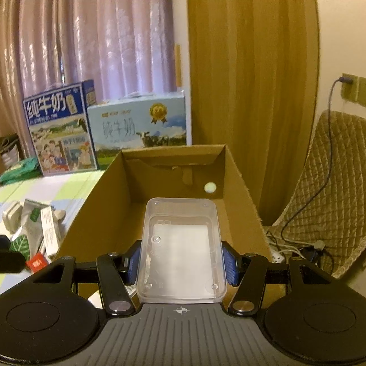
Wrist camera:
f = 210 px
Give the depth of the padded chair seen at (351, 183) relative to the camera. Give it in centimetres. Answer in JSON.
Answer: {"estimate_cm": 46.8}
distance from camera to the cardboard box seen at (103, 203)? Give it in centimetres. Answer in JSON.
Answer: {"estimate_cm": 31.6}
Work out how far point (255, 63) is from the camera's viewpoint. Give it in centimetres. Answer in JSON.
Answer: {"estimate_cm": 59.9}
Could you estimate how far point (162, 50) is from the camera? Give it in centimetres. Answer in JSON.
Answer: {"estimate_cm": 120.9}
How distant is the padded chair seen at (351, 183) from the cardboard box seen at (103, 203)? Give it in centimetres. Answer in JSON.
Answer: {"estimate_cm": 63.1}
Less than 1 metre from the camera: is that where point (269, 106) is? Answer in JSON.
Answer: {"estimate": true}
